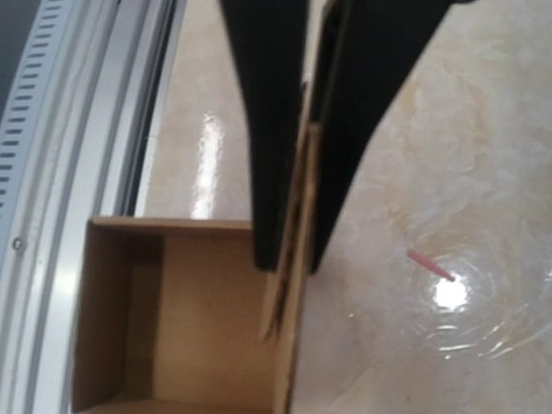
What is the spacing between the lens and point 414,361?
0.301 meters

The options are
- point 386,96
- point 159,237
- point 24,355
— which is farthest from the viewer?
point 24,355

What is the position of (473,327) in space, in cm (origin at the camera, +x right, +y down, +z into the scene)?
(12.4, 7.5, 30.2)

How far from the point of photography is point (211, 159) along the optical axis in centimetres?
36.4

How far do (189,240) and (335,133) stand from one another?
224mm

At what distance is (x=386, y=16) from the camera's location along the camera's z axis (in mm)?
80

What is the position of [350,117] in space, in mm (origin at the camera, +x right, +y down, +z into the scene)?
(13, -16, 90)

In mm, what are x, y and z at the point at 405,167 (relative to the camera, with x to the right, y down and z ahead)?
(89, -27, 341)

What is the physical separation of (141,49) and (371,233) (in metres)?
0.244

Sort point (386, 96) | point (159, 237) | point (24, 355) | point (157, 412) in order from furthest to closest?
point (24, 355) > point (159, 237) > point (157, 412) > point (386, 96)

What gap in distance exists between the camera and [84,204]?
0.368 metres

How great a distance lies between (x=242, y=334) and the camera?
29.2cm

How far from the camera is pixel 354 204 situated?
338mm

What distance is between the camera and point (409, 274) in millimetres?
318

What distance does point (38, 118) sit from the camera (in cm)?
39.9

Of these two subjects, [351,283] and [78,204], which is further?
[78,204]

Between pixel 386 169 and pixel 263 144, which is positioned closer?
pixel 263 144

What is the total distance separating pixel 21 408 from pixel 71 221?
0.470ft

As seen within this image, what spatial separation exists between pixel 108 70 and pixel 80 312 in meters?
0.235

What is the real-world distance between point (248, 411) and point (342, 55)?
243 millimetres

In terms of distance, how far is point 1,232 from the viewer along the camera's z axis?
370 millimetres

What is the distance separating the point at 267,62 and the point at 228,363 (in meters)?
0.237
